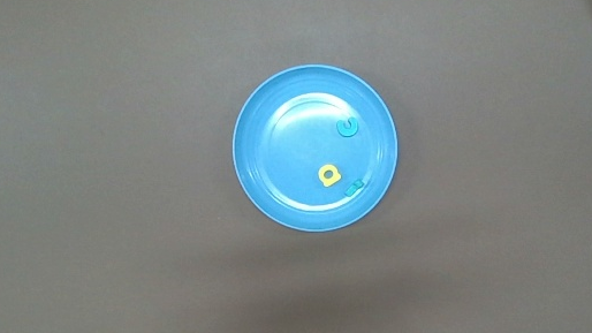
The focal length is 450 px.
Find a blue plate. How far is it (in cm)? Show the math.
Pixel: (265, 172)
Edges: (315, 65), (315, 231)
Size in the image = 231 − 65 = 166 px
True size ≈ 19.8 cm
Distance from the camera = focal length × true size ÷ size in the image = 450 × 19.8 ÷ 166 = 53.7 cm
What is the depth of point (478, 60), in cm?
54.0
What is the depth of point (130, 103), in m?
0.542
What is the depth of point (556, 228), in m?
0.586
